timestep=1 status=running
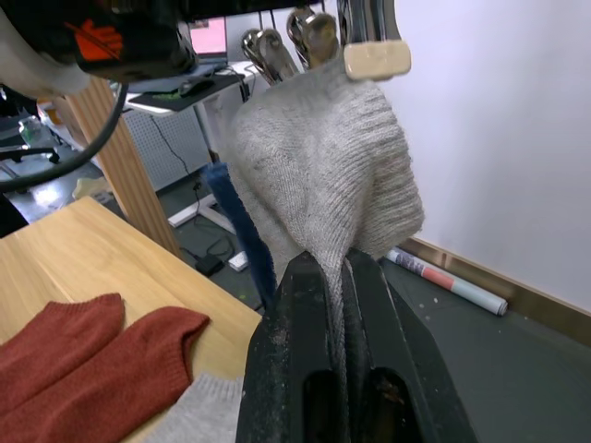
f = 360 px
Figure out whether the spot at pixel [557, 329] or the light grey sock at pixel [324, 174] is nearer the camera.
The light grey sock at pixel [324, 174]

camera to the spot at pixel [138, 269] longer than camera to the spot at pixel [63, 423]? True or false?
True

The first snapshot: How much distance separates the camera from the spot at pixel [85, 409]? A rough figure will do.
24 cm

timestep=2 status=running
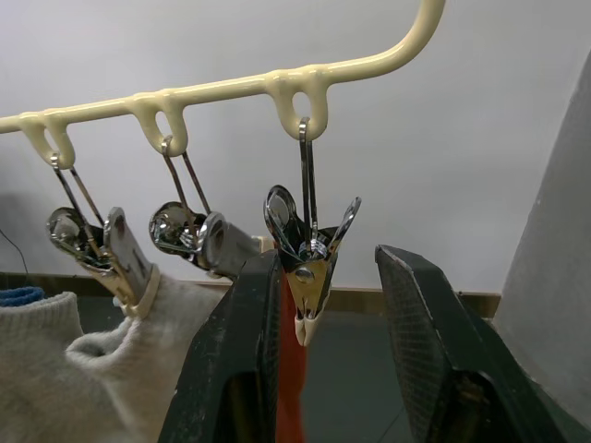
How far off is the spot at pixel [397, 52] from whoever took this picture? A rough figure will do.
12 cm

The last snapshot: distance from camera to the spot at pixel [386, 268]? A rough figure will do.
10 cm

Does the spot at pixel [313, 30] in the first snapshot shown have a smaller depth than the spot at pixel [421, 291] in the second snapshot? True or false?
False

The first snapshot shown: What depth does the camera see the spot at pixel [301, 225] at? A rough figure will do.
9 cm

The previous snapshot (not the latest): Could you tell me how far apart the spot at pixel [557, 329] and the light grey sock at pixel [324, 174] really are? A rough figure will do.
111 cm

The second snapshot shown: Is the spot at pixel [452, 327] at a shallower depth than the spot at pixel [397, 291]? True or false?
True

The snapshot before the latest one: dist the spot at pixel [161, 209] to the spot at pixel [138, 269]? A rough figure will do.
15 cm

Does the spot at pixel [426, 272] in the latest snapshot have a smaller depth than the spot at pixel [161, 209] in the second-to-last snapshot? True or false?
True

